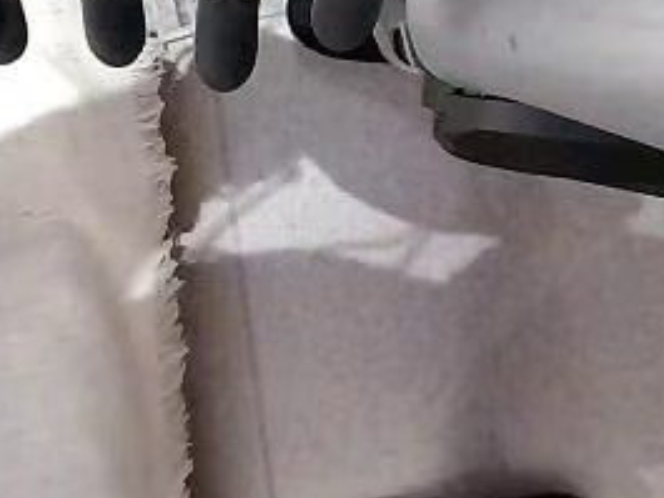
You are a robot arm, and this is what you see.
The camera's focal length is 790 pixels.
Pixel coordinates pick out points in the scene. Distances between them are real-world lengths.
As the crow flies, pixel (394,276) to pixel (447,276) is 4 centimetres.
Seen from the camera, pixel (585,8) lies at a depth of 15 centimetres.
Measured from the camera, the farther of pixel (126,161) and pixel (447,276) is pixel (447,276).
